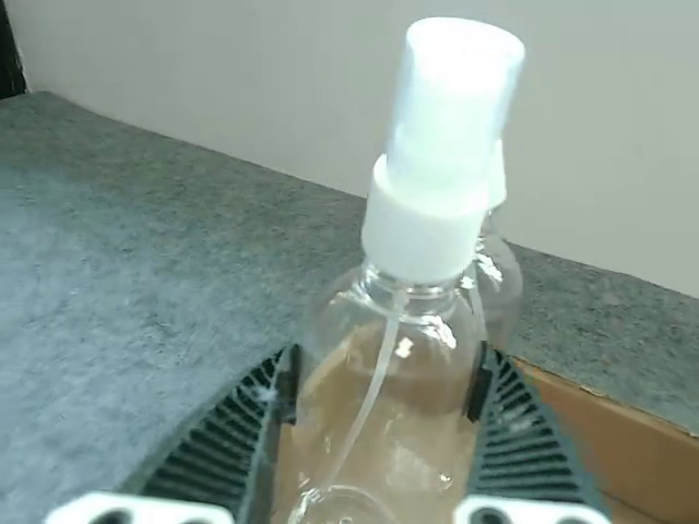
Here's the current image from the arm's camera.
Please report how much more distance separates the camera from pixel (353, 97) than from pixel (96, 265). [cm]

That's about 6.9 cm.

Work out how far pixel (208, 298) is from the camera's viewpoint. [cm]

Somewhere near 26.6 cm.

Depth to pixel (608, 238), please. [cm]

Pixel (608, 238) sits about 30.7 cm away.

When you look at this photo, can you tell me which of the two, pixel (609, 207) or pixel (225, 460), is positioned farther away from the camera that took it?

The more distant is pixel (609, 207).

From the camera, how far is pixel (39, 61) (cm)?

Somewhere near 51.9 cm.

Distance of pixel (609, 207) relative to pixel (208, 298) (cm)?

Estimated: 24.1 cm.

